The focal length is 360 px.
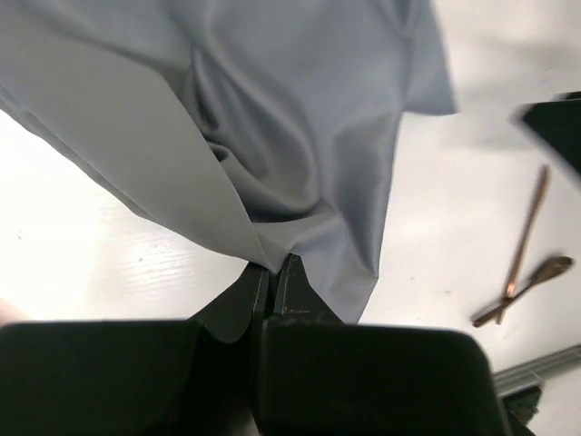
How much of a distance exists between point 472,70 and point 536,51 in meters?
0.078

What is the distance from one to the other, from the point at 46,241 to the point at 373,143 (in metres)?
0.249

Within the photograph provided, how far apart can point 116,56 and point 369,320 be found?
32.6 cm

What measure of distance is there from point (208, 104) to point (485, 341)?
0.470 meters

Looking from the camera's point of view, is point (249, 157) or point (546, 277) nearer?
point (249, 157)

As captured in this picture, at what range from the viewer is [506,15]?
0.310 m

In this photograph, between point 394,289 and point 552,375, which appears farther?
point 552,375

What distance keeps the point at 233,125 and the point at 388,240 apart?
19.3 centimetres

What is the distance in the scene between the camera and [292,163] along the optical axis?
0.843 feet

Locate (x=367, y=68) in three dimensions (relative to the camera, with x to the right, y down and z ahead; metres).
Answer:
(0.058, -0.116, 0.270)

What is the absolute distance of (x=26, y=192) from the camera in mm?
227

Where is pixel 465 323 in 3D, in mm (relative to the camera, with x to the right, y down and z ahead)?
(221, 129, 447)

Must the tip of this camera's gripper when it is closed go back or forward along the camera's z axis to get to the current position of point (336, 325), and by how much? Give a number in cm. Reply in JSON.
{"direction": "back", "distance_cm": 11.5}

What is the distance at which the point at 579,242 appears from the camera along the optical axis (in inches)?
18.79

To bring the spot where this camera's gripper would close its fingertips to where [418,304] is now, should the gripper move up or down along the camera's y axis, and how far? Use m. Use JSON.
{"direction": "down", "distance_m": 0.077}

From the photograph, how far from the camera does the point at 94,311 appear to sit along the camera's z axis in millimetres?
271

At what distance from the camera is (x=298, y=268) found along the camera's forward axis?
0.125m

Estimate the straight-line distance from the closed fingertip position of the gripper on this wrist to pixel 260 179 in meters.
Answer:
0.111

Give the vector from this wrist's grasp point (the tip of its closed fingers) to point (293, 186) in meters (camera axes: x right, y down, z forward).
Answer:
(0.008, -0.041, 0.107)

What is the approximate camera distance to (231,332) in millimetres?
68

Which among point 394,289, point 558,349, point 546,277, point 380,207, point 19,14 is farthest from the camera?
point 558,349

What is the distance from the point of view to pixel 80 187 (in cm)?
23.4

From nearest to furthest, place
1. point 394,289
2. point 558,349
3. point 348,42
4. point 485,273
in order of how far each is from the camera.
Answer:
point 348,42, point 394,289, point 485,273, point 558,349

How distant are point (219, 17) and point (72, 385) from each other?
0.245 m

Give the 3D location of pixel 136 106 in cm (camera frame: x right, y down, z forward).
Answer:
(-9.3, -6.9, 21.4)

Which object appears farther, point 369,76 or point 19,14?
point 369,76

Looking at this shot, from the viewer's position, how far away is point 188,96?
0.234 m
